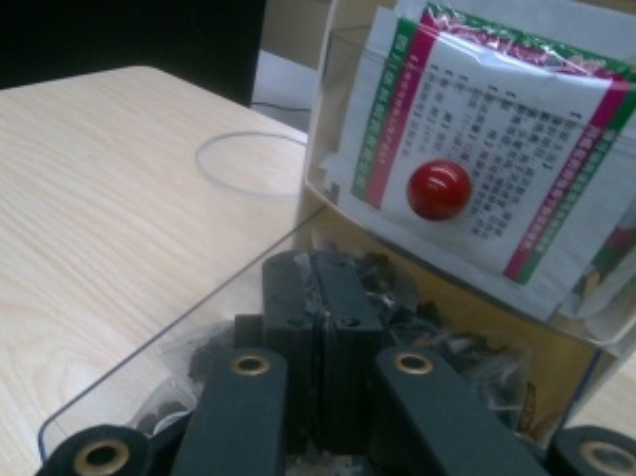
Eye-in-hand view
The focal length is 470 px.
### How broad is the red knob at pixel (440,188) (inches)?
About 0.7 inches, judging by the image.

### What's the distance to the red knob at pixel (440,188) from the camera position (inches)?
Maybe 5.1 inches.

